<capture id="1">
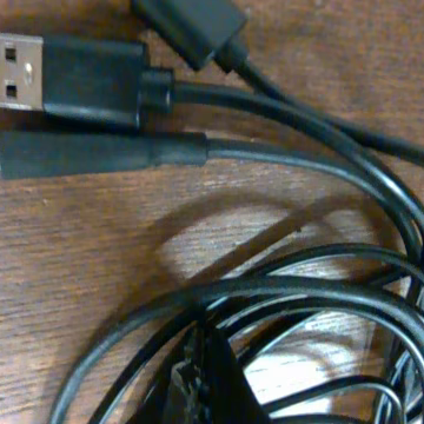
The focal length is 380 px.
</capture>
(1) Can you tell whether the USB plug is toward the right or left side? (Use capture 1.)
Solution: left
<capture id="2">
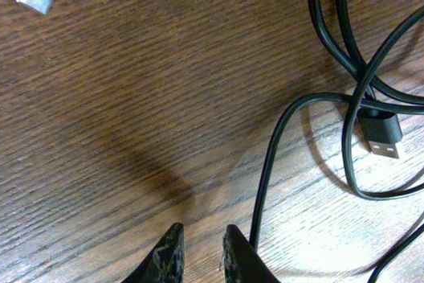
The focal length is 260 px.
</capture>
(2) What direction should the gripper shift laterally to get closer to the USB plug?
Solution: right
